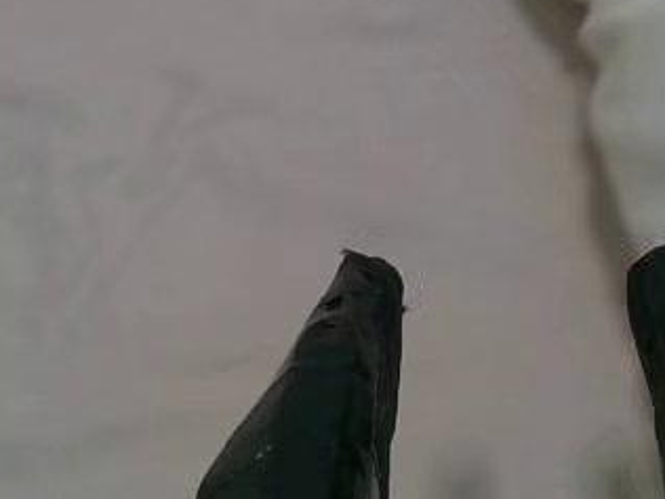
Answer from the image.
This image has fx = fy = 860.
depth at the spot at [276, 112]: 33.9 centimetres
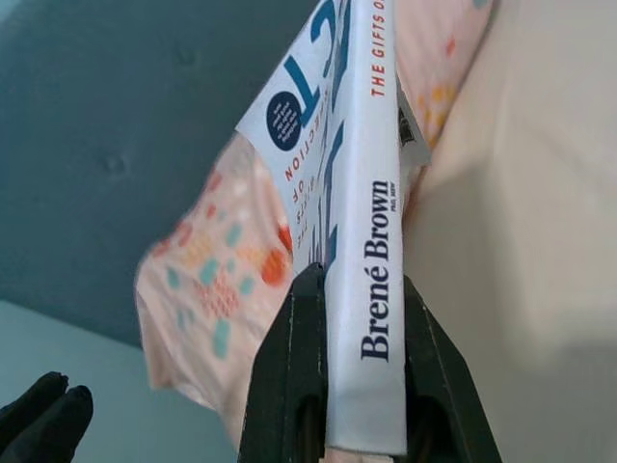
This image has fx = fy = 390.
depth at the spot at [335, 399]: 6.6 centimetres
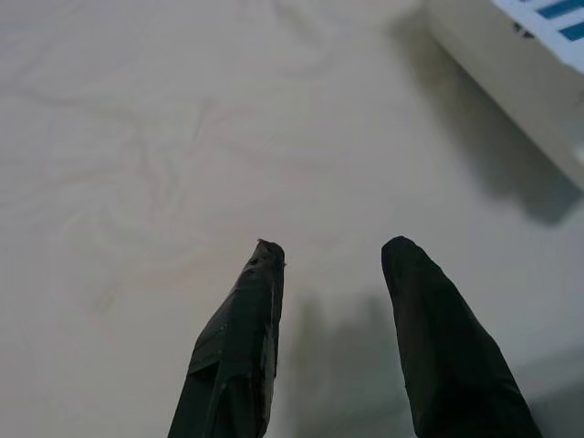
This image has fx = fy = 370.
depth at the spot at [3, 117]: 40.7 centimetres
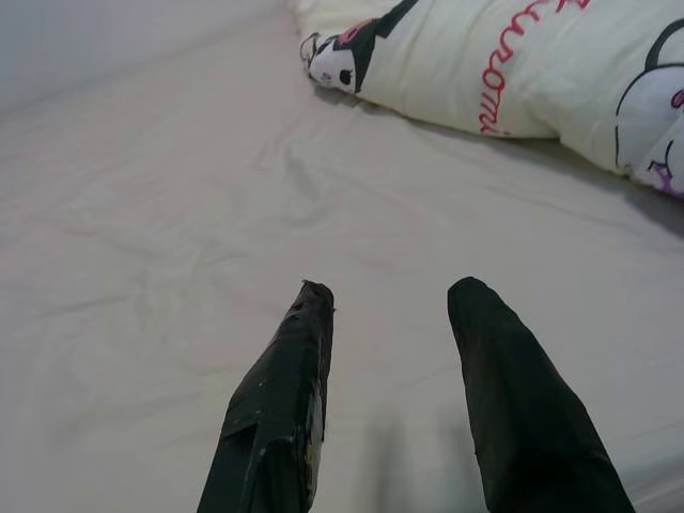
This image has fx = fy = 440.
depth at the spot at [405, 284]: 32.3 centimetres
